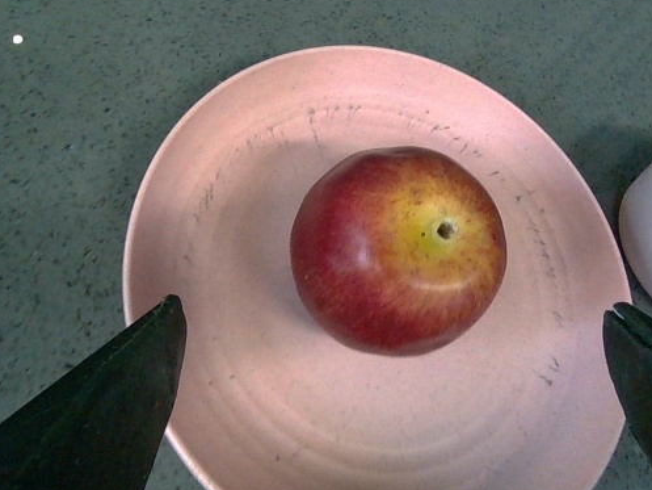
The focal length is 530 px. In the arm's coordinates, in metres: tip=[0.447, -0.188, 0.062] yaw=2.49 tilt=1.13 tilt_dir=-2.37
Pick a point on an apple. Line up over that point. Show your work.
Apple: at (399, 234)
Where the gripper would land: (267, 427)
Error right in the picture ≈ 0.025 m
Error up in the picture ≈ 0.048 m
Picture right, in the arm's axes = (cos(yaw), sin(yaw)) = (cos(2.49), sin(2.49)) = (-0.795, 0.606)
Picture up, in the arm's axes = (-sin(yaw), cos(yaw)) = (-0.606, -0.795)
Move = error right × picture right + error up × picture up = 0.025 × (-0.795, 0.606) + 0.048 × (-0.606, -0.795) = (-0.049, -0.023) m
New position = tip + move = (0.447, -0.188) + (-0.049, -0.023) = (0.398, -0.211) m
Length of the move = √((-0.049)² + (-0.023)²) = 0.054 m
Lined up before moving (within 0.02 m)? 0.054 ≥ 0.02, so no
